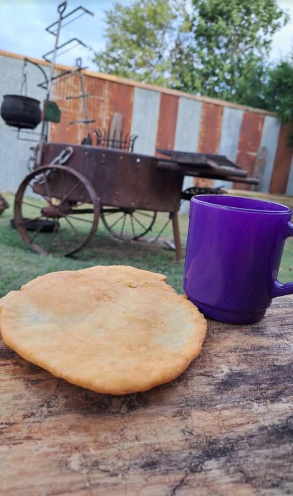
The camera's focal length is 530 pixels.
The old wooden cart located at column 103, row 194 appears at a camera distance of 384.9 centimeters.
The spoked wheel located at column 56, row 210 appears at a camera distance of 396.5 centimeters.
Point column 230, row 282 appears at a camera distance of 183.5 centimeters.
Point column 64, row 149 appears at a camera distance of 390.7 centimeters.
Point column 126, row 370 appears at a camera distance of 169.1 centimeters.
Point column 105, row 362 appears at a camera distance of 169.9 centimeters.
